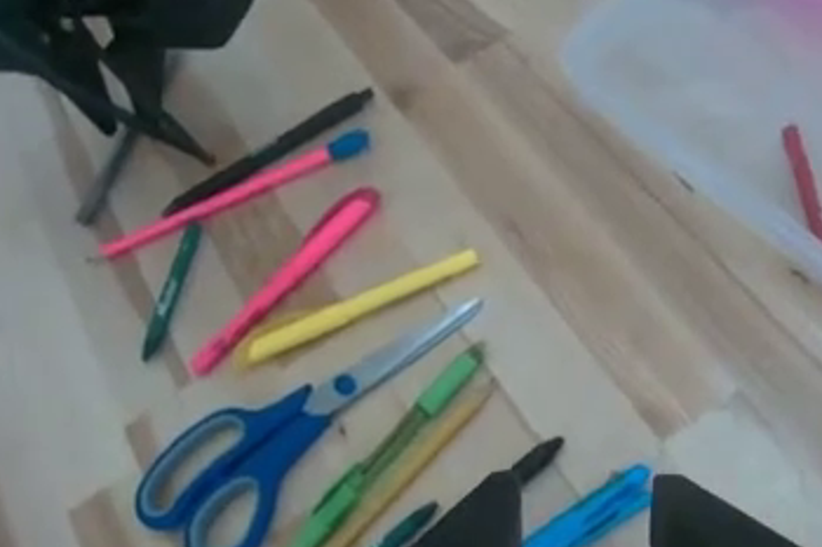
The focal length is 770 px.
Which is safer from a crop that removes the top part of the photo, the red pen at column 358, row 205 or the light-blue pen at column 593, row 517?
the light-blue pen

If you widened the canvas to add room next to the red pen at column 358, row 205 on the side away from the light-blue pen at column 593, row 517, which edge would you extend, left or right?
left

Suppose the light-blue pen at column 593, row 517 and the red pen at column 358, row 205 switched positions. On which side of the red pen at column 358, row 205 would the light-blue pen at column 593, row 517 then be, left or right?
left

